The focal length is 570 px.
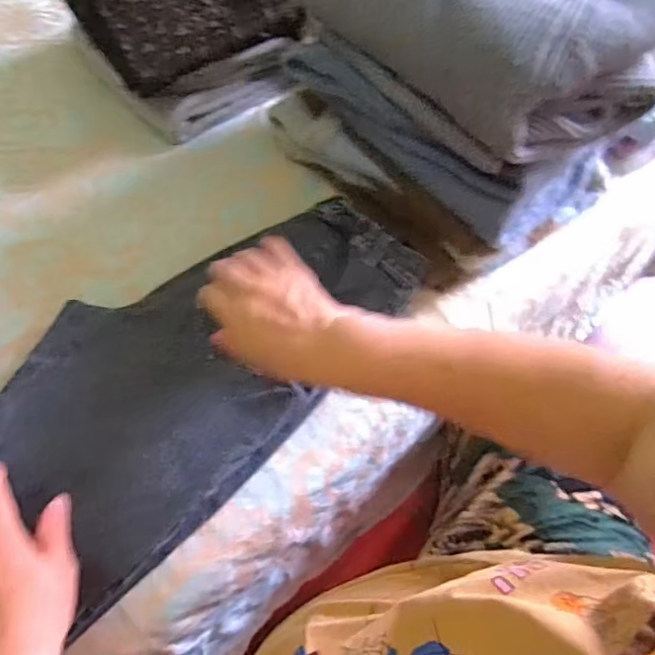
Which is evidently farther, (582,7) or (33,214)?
(33,214)

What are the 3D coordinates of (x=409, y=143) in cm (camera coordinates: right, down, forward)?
(8.5, -19.5, 62.0)

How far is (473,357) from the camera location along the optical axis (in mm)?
407

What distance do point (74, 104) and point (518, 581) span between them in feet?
2.61

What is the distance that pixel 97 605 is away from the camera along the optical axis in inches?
19.59

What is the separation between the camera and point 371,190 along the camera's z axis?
679mm

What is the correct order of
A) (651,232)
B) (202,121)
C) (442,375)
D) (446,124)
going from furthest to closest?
(651,232), (202,121), (446,124), (442,375)

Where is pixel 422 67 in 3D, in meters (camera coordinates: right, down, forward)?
(0.088, -0.247, 0.556)

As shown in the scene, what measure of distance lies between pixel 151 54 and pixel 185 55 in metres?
0.04

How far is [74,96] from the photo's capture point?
78.4cm

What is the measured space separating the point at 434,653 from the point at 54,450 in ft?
1.35

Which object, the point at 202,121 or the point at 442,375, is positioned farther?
the point at 202,121

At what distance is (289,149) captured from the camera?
2.392ft

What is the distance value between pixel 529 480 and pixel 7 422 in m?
0.54

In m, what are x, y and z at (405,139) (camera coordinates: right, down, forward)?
(0.081, -0.200, 0.621)

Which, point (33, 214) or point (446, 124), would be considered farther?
point (33, 214)

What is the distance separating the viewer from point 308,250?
633mm

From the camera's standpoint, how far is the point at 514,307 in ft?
2.31

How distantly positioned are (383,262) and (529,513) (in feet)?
0.97

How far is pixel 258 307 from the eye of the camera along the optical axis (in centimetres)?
45.8

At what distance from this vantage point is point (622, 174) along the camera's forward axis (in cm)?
78.8

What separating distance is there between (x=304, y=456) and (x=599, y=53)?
1.427 ft

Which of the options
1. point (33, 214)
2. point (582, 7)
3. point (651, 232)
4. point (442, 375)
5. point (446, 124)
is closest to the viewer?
point (442, 375)
